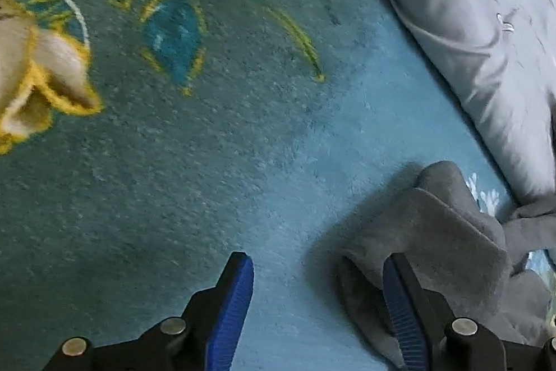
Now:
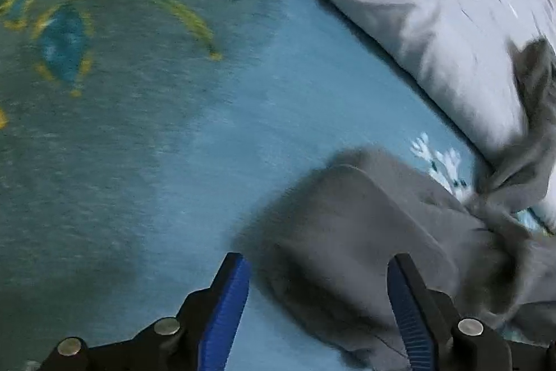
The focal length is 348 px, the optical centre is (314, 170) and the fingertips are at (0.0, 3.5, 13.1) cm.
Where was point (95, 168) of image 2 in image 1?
[200, 172]
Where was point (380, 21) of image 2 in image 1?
[457, 65]
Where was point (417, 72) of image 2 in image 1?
[478, 117]
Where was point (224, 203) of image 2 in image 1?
[316, 222]
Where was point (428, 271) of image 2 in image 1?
[469, 289]
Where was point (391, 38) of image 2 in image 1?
[464, 83]
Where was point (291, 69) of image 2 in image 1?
[380, 101]
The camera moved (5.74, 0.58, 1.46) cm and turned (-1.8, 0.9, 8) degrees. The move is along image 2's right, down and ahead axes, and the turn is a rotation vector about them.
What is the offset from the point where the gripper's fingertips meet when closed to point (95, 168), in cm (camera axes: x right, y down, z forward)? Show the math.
Match in image 1: (200, 172)
Lens distortion: too large to triangulate
Depth by eye ≈ 16.3 cm
Right of the camera ≈ -12.0 cm
Down from the camera ≈ -0.2 cm
From the fingertips = (right, down, depth) - fingertips = (-12.0, -0.2, 16.3) - (0.0, 3.5, 13.1) = (-12.0, -3.7, 3.2) cm
Would the fingertips close on that exact spot? no
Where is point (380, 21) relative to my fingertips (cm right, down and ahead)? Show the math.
Match in image 1: (457, 65)
Lens distortion: too large to triangulate
Depth by eye ≈ 28.2 cm
Right of the camera ≈ 5.8 cm
Down from the camera ≈ -13.2 cm
From the fingertips = (right, down, depth) - fingertips = (5.8, -13.2, 28.2) - (0.0, 3.5, 13.1) = (5.8, -16.7, 15.1) cm
Would the fingertips close on that exact spot? no
